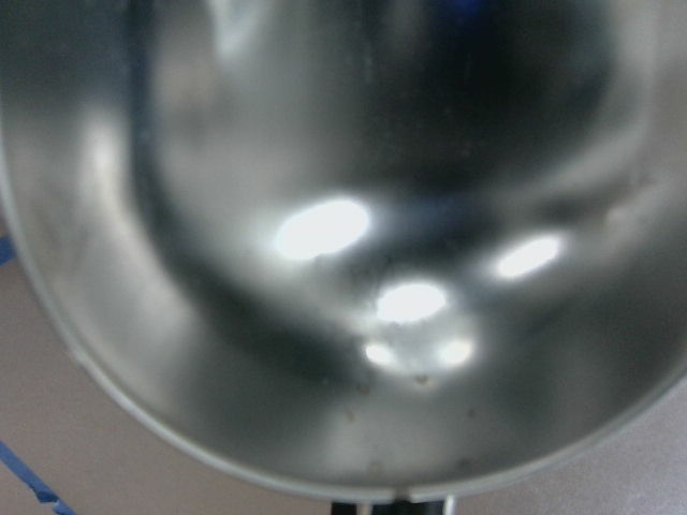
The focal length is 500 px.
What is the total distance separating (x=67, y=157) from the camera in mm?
125

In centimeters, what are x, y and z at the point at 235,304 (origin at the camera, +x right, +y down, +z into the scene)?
(-3.1, 1.4, 13.9)

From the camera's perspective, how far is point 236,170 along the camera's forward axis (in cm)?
13.9

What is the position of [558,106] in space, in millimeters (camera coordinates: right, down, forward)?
(59, -41, 137)

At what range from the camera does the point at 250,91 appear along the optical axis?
0.135 m

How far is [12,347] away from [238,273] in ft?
0.544

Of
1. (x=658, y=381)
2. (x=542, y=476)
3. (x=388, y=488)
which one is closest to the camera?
(x=388, y=488)

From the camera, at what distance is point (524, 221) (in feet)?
0.463

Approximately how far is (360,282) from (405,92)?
0.054 meters

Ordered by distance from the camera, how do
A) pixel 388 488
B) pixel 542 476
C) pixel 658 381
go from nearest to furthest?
pixel 388 488
pixel 658 381
pixel 542 476

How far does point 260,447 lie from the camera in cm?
11.3

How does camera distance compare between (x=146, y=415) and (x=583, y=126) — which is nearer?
(x=146, y=415)

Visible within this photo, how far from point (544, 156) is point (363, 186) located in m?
0.052

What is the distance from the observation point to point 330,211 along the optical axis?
0.142 meters

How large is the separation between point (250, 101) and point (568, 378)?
112 mm

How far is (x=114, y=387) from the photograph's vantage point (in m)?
0.113

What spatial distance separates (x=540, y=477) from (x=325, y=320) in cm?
19.1

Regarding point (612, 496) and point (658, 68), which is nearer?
point (658, 68)

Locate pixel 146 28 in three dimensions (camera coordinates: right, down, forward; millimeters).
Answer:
(-50, -58, 126)

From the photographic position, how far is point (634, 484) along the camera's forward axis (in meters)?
0.261

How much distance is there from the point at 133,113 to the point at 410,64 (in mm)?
75

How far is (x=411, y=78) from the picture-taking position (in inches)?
5.38
